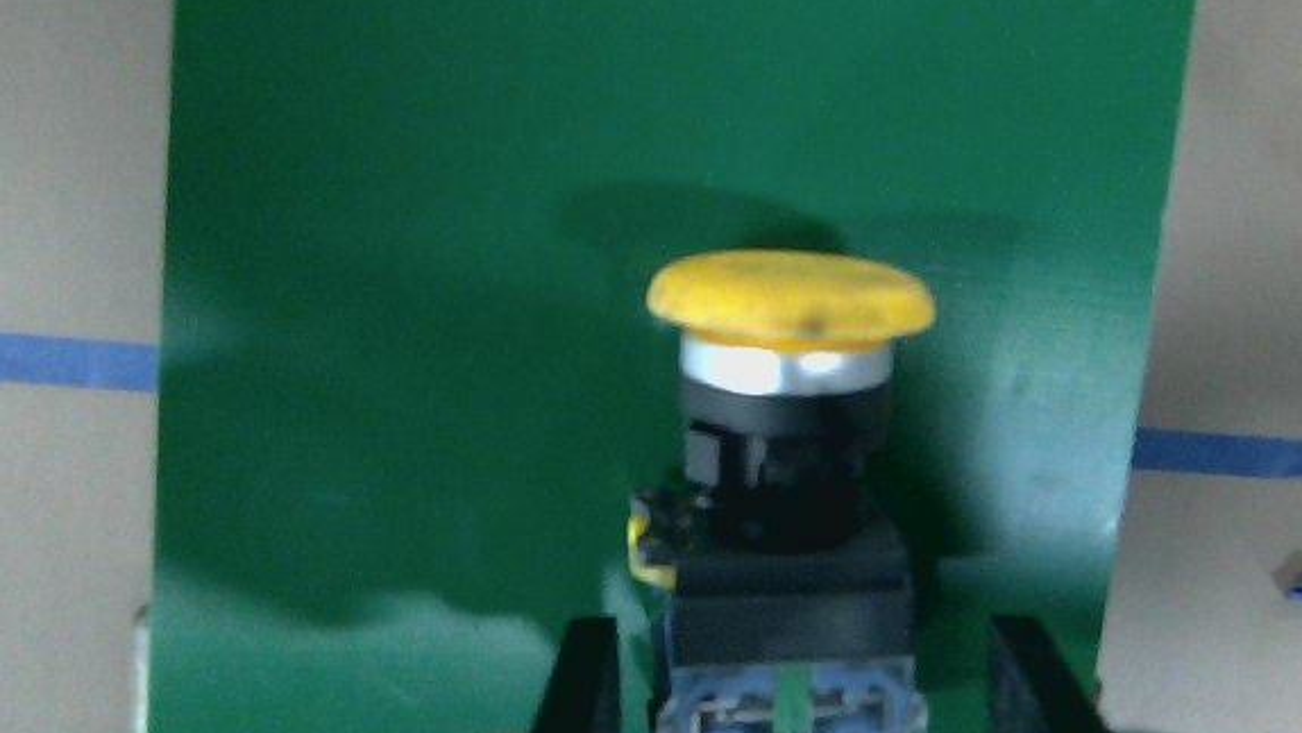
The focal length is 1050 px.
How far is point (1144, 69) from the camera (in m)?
0.161
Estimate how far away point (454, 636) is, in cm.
15.9
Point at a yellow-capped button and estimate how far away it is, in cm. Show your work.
Pixel: (788, 302)
Edge pixels: (647, 300), (931, 300)
Size in the image = 931 - 647 = 284 px
Real size ≈ 3.9 cm
Depth = focal length · real size / size in the image = 1050 · 3.9 / 284 = 14.4 cm
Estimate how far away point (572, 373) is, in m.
0.156
